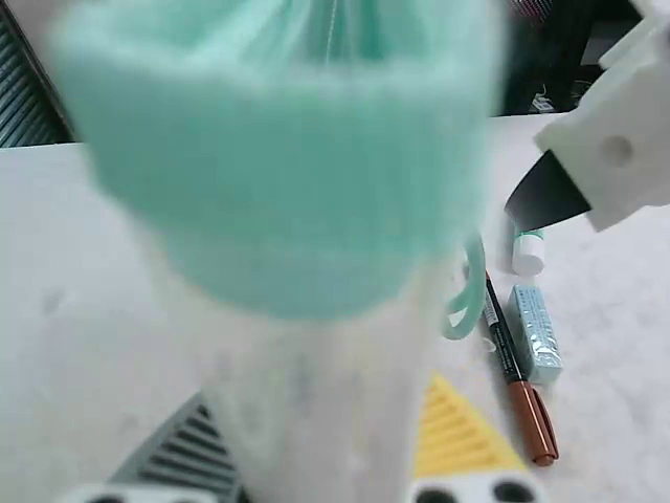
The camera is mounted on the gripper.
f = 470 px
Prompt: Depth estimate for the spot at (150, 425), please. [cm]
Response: 24.0 centimeters

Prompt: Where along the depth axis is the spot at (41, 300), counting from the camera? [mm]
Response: 302 millimeters

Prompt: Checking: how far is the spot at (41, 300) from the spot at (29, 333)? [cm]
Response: 2.7 centimeters

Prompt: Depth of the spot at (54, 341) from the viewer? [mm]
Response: 279 millimeters

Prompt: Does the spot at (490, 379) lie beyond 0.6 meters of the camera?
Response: No

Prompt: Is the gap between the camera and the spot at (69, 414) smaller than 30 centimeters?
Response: Yes

